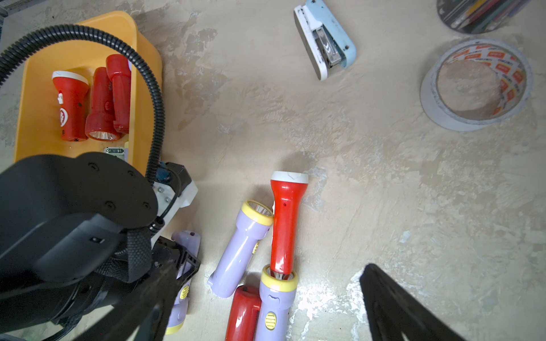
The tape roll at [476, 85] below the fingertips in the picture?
No.
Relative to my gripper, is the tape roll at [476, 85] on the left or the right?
Should be right.
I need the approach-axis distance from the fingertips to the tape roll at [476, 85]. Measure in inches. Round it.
About 7 inches along the axis.
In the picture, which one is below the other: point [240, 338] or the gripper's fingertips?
Point [240, 338] appears below the gripper's fingertips in the picture.
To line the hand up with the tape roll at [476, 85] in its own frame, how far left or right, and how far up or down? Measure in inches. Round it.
It's 10 inches to the right and 3 inches up in the gripper's frame.
